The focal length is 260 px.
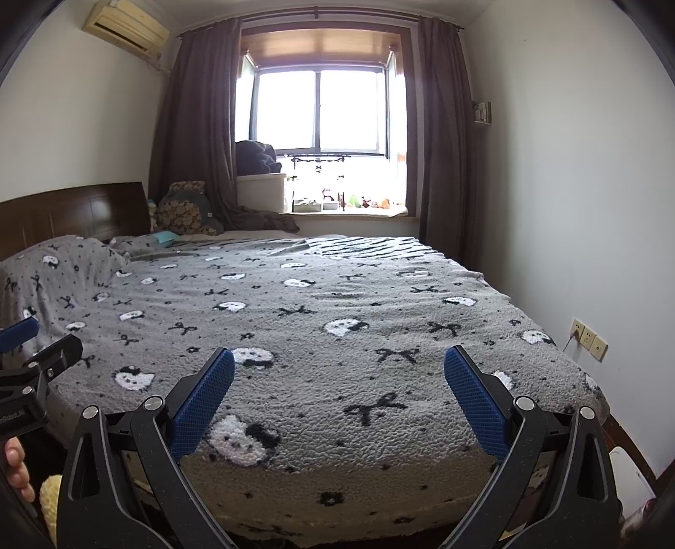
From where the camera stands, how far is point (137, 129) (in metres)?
1.298

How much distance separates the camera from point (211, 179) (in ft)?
5.531

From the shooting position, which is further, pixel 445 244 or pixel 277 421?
pixel 445 244

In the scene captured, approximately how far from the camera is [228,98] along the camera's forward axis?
146.5 centimetres

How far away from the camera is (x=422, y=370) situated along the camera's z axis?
0.406 m

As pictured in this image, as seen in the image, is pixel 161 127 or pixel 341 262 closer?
pixel 341 262

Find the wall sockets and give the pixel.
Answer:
[589,339]

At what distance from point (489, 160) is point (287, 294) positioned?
69.82 inches

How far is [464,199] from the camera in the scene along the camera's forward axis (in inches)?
66.97

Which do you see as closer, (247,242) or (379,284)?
(379,284)

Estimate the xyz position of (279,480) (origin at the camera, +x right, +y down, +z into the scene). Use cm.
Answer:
(-6.8, 23.8, 23.2)

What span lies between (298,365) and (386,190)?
2400 millimetres

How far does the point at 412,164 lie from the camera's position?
1.811 meters

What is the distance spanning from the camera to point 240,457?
0.246m

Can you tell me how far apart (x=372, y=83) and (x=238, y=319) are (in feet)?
9.121

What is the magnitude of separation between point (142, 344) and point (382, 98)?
9.365 feet

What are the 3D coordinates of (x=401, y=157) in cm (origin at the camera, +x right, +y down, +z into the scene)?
(54.1, -100.5, 196.4)

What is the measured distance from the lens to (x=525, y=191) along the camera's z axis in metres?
1.233
